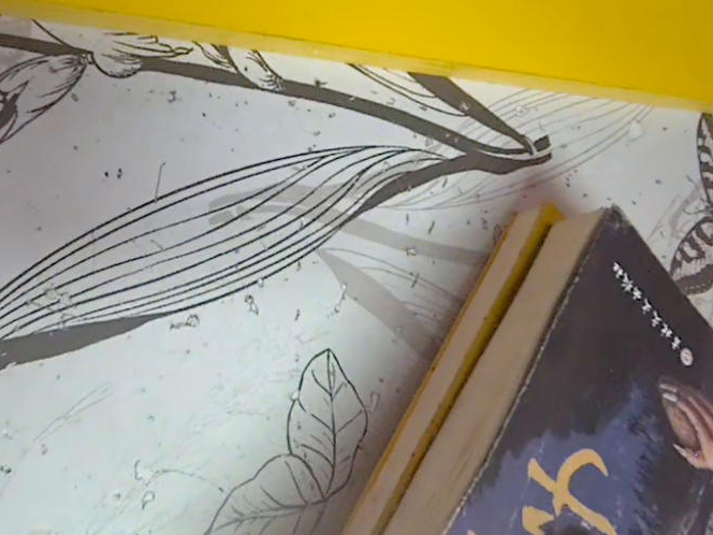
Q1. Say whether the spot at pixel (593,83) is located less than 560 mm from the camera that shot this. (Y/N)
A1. Y

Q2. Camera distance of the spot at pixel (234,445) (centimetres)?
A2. around 23 cm

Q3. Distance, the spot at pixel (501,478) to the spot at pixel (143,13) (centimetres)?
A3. around 17 cm

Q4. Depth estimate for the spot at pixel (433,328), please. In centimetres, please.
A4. around 27 cm

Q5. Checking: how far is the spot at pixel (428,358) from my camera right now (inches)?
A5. around 11 in

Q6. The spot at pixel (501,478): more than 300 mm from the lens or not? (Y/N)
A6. N

